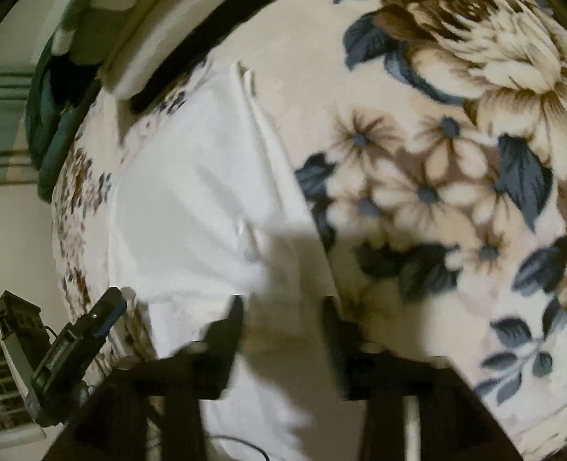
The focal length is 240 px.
Input: Distance from the blanket @ (437, 172) to point (209, 239) in centimeters? Use a full sentence.
Output: The 3D distance between point (209, 239) and the blanket @ (437, 172) comes to 15.9 centimetres.
Input: Distance from point (344, 188) to point (392, 296) in centimeters? Use a full sentence.
Output: The 3D distance between point (392, 296) and point (344, 188) comes to 6.6 centimetres.
Input: Distance from point (94, 151) to point (158, 119) in centimeters? Use a full sentence.
Output: The 3D distance between point (158, 119) and point (94, 151) comes to 28.5 centimetres.
